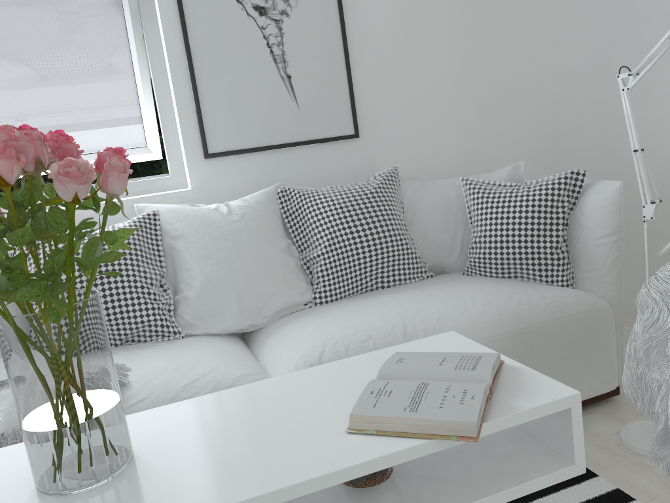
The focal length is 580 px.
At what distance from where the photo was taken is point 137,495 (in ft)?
3.01

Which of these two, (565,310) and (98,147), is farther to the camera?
(98,147)

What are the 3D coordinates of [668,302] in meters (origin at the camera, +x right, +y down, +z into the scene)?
(0.66, 0.10, 1.14)

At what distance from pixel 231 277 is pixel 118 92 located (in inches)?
49.5

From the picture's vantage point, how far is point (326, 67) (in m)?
2.62

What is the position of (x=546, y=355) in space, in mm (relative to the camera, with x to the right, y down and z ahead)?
(685, 337, 1884)

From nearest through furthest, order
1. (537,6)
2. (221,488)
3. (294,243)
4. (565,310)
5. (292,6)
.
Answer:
(221,488), (565,310), (294,243), (292,6), (537,6)

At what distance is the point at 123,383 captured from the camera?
1.60 m

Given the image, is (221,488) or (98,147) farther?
(98,147)

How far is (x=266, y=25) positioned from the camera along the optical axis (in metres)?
2.51

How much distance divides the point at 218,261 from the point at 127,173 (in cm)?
112

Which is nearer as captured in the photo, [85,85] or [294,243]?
[294,243]

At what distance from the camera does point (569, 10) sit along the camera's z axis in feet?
9.41

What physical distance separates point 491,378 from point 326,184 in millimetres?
1722

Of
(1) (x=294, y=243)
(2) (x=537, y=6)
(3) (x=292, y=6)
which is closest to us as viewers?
(1) (x=294, y=243)

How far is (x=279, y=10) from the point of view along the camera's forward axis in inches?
99.3

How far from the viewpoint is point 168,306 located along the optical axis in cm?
199

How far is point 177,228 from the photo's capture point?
2.10 metres

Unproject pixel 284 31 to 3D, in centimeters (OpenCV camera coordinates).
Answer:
(-22, -96, 254)

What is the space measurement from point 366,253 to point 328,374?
0.89 meters

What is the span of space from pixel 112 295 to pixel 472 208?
1320 millimetres

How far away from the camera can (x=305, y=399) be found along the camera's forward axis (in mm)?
1184

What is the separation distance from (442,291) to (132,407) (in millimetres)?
1074
